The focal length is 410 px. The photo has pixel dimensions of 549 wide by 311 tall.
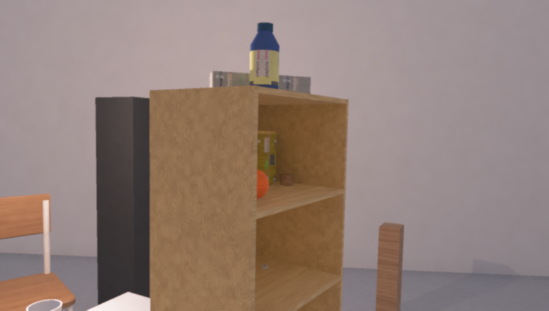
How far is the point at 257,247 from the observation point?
40.81 inches

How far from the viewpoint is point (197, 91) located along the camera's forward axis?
67.8 centimetres

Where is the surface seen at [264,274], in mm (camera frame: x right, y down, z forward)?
(-22, 264, 906)

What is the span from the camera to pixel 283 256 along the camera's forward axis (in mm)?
992

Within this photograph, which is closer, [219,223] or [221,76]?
[219,223]

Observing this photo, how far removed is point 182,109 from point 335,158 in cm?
36.2

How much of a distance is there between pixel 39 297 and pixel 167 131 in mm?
1437

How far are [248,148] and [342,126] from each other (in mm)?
326

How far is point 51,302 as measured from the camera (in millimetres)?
1025

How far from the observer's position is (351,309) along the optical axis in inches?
106.44

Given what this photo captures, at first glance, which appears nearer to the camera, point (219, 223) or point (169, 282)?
point (219, 223)

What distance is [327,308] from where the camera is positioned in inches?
36.56

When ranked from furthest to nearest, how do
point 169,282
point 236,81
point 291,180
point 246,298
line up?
point 291,180 > point 236,81 > point 169,282 > point 246,298

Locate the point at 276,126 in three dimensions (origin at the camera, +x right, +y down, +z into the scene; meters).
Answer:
(0.004, -0.070, 0.985)

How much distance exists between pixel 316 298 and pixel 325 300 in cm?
2.4

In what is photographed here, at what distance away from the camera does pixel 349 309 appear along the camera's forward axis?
2703mm

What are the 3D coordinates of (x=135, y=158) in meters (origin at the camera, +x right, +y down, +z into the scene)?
(-0.710, 0.015, 2.088)

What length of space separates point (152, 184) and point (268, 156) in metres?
0.272

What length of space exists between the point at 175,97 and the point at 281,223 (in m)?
0.431

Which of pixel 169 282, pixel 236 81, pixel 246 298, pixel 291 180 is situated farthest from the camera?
pixel 291 180

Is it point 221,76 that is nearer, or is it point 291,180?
point 221,76

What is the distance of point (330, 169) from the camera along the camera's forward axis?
2.977 ft

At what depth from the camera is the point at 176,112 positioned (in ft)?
2.331
